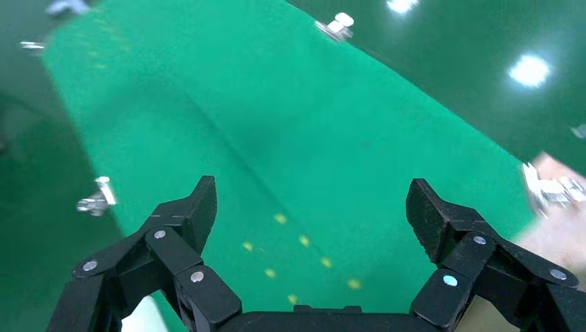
Between the point at (x=544, y=66) and the point at (x=417, y=20), the nearer to the camera turns out to be the point at (x=544, y=66).
Along the camera's viewing axis, the point at (x=350, y=154) is 21 in out.
As the crow flies, the point at (x=330, y=290) to the point at (x=447, y=76) is 17 in.
